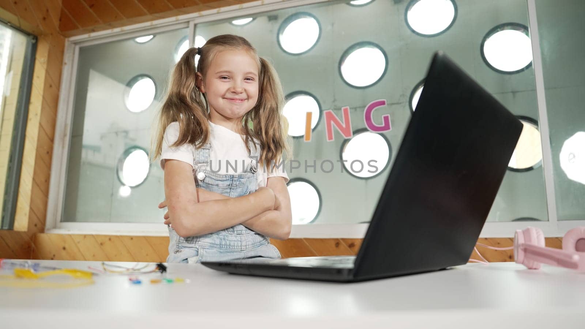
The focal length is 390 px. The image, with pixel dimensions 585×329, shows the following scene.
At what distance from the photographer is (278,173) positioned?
116 cm

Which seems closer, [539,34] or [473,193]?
[473,193]

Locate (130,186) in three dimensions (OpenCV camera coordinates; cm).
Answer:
(-113, 15, 275)

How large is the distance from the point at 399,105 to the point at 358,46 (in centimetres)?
45

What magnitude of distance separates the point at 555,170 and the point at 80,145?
3.15m

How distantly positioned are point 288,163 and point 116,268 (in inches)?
75.1

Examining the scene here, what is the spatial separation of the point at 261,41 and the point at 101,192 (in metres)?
1.58

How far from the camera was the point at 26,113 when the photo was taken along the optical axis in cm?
299

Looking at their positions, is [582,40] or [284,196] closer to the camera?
[284,196]

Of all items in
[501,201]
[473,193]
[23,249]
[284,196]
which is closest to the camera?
[473,193]

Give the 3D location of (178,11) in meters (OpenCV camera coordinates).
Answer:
(-0.80, -1.07, 2.77)

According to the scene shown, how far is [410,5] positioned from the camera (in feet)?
7.64

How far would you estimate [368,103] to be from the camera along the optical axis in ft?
7.53

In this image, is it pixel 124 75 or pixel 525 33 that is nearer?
pixel 525 33

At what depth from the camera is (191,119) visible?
1032 mm

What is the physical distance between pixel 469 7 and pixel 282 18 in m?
1.12

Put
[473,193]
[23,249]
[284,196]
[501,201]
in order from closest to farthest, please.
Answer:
[473,193]
[284,196]
[501,201]
[23,249]

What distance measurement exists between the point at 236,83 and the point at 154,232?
179cm

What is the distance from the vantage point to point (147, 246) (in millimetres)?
2508

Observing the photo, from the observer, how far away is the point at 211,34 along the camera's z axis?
2.74 meters

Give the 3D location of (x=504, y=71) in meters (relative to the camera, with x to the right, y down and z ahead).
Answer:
(1.14, -0.50, 2.12)

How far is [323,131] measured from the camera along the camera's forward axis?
2332mm

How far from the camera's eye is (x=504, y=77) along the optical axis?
6.95ft
